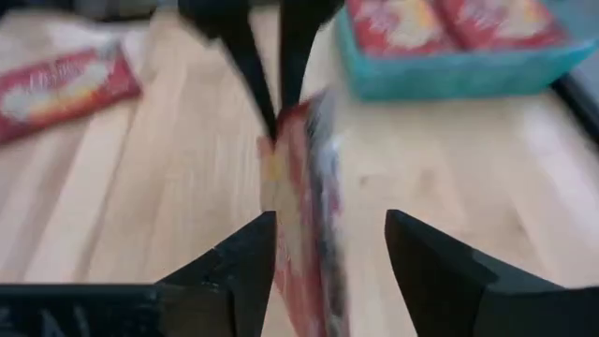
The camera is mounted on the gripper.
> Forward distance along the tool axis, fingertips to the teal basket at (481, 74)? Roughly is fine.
9 in ahead.
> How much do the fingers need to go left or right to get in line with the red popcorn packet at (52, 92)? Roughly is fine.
Roughly 11 in left.
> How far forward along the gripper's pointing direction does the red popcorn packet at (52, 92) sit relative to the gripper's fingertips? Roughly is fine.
10 in or so.
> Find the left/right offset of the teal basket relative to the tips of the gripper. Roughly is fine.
Maybe 7 in right.
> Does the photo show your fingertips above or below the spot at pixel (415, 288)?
The fingertips appear above the spot at pixel (415, 288) in the photo.
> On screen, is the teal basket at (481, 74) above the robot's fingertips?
Yes.
